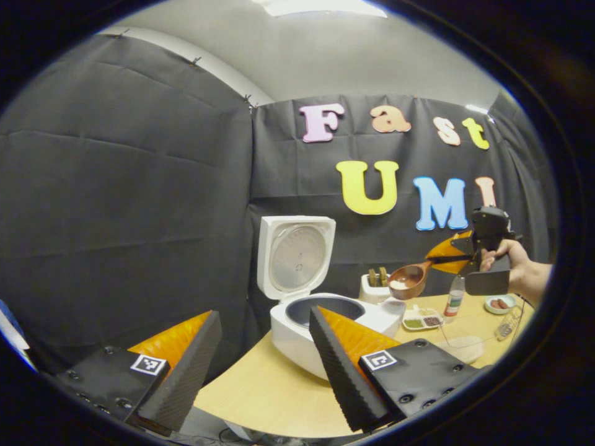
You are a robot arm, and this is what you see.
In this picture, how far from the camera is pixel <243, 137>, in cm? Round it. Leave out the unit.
114
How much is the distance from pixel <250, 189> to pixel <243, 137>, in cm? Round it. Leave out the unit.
41
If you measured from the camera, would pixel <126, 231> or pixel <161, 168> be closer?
pixel <126, 231>
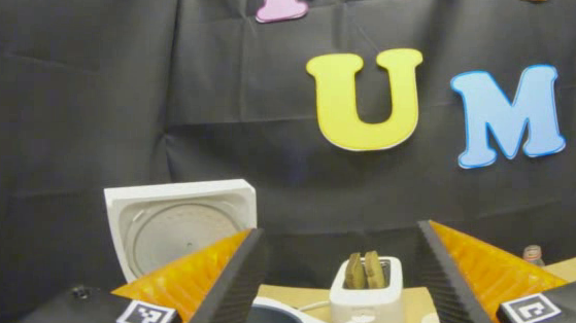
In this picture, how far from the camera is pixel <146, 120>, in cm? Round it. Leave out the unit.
106
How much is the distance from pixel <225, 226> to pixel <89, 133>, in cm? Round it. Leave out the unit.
60
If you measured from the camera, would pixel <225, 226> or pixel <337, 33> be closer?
pixel <225, 226>
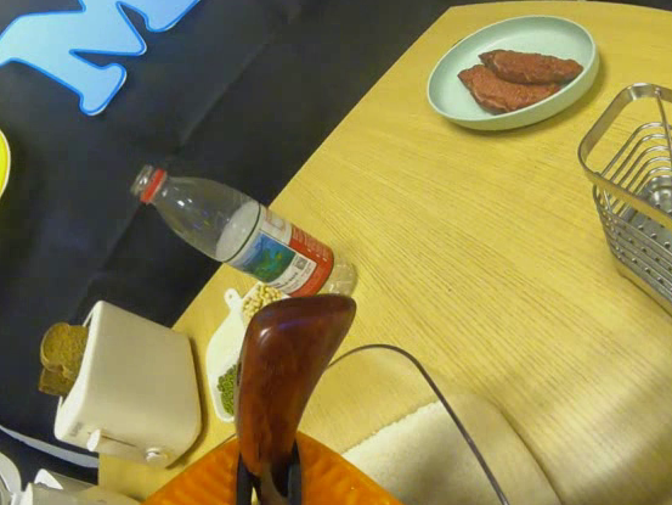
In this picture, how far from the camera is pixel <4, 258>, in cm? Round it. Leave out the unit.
58
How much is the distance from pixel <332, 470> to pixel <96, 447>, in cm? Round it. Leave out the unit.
38
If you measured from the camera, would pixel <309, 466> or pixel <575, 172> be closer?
pixel <309, 466>
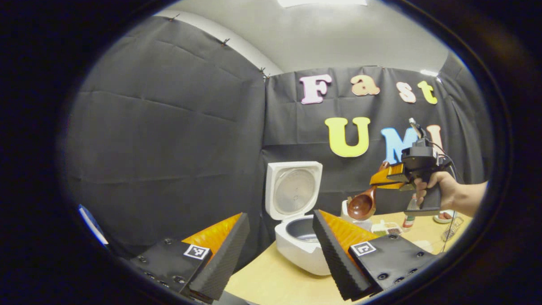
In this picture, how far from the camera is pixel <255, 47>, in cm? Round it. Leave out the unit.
214
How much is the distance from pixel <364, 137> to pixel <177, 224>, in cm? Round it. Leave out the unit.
135
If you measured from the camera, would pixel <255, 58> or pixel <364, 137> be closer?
pixel <364, 137>
